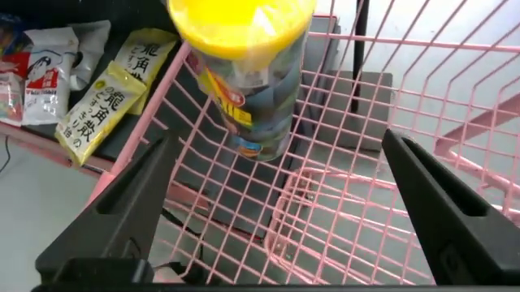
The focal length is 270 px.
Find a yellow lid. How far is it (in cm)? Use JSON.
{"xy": [237, 29], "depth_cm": 11.1}
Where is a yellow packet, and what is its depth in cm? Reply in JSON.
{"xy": [116, 89], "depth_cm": 52.9}
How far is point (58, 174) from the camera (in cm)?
119.9
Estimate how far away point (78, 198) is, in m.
1.124
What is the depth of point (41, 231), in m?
1.145
